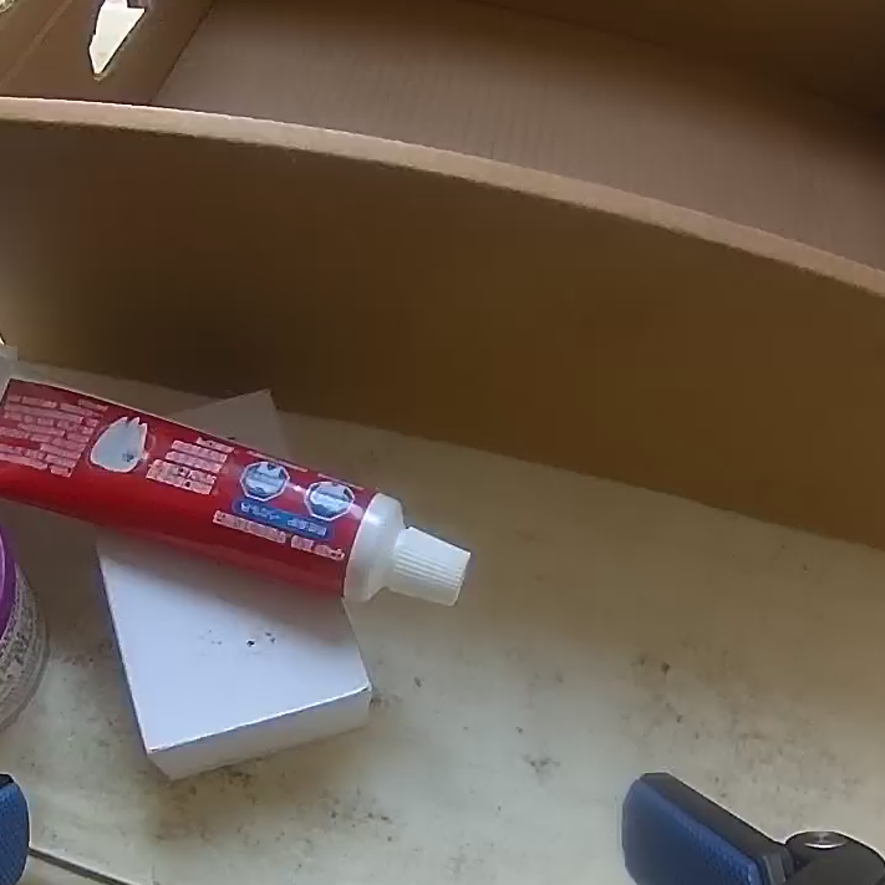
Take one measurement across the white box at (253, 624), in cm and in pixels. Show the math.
Real size: about 5.9 cm
Edge pixels: (123, 659), (342, 601)
Size in the image = sqrt((342 - 123)^2 + (659 - 601)^2) = 227 px
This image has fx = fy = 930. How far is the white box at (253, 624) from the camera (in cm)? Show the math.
Distance from the camera = focal length * real size / size in the image = 930 * 5.9 / 227 = 24.2 cm
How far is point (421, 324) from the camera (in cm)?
24.7
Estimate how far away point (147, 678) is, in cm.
23.1
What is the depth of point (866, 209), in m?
0.349
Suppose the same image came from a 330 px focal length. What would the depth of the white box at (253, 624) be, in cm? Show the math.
Distance from the camera = focal length * real size / size in the image = 330 * 5.9 / 227 = 8.6 cm
